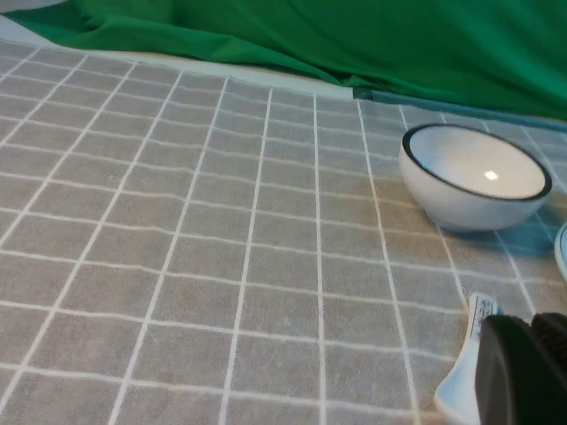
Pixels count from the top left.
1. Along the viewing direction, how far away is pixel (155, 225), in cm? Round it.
37 cm.
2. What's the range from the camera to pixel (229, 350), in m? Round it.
0.29 m.
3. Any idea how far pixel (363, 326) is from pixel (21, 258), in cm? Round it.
20 cm.
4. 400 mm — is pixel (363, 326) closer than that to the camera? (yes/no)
Yes.
